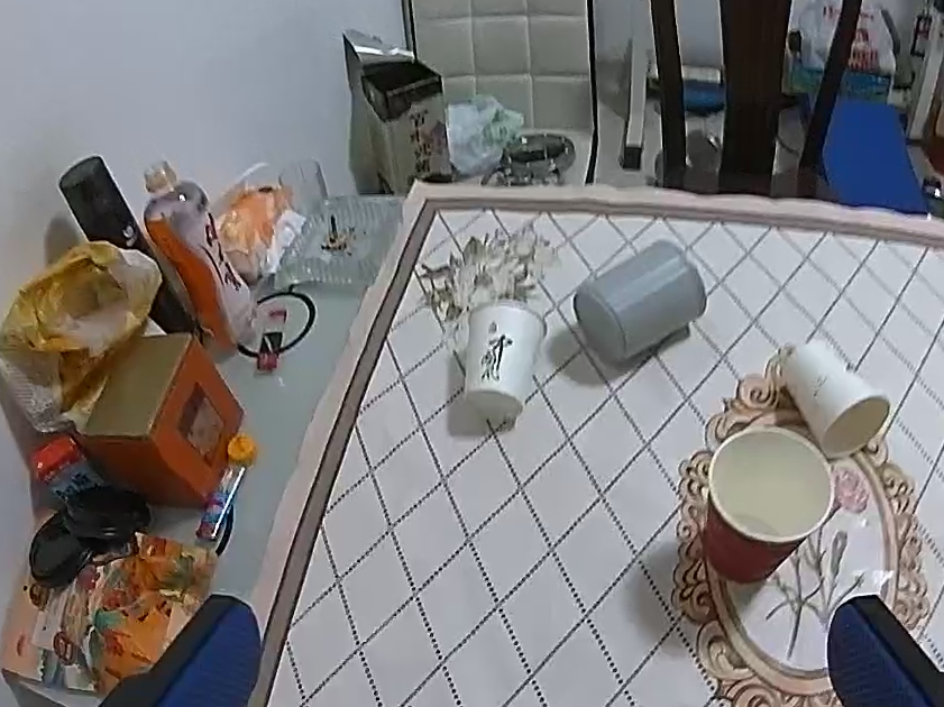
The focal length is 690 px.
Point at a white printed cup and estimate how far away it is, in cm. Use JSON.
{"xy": [497, 359], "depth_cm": 60.2}
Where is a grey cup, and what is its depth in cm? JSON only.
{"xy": [638, 303], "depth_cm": 61.5}
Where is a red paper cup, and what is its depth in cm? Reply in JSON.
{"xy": [762, 501], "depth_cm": 45.0}
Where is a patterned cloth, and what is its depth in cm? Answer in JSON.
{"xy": [537, 648], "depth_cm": 50.1}
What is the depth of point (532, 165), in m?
1.38
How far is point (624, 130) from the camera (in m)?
2.25
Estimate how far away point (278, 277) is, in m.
0.77
